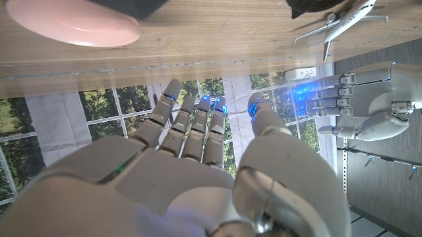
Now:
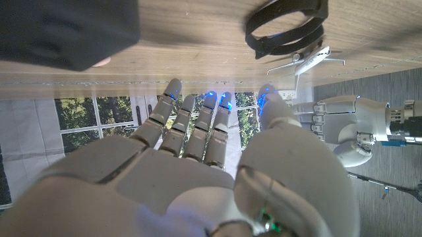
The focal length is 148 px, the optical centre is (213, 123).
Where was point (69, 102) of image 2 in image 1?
[92, 94]
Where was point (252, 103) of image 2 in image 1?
[268, 85]
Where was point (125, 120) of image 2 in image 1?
[144, 109]
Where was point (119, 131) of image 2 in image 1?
[139, 120]
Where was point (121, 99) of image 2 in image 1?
[139, 88]
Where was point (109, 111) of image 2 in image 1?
[128, 101]
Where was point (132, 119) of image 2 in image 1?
[150, 107]
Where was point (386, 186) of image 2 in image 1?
[413, 166]
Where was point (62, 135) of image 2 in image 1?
[89, 126]
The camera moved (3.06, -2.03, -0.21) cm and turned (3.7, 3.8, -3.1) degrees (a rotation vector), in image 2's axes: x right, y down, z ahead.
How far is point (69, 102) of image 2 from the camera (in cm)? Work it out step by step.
Match in image 1: (92, 94)
Lens distortion: small
Corrected for the turn = (92, 94) rotated by (-3.7, -3.8, 3.1) degrees = (78, 95)
Shift in x = 78 - 69 = 9 px, too small to triangulate
Depth by eye ≈ 51.9 cm
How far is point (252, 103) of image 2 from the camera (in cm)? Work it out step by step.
Match in image 1: (268, 85)
Lens distortion: small
Corrected for the turn = (268, 85) rotated by (-3.7, -3.8, 3.1) degrees = (258, 98)
Shift in x = 258 - 252 = 6 px, too small to triangulate
Depth by eye ≈ 79.1 cm
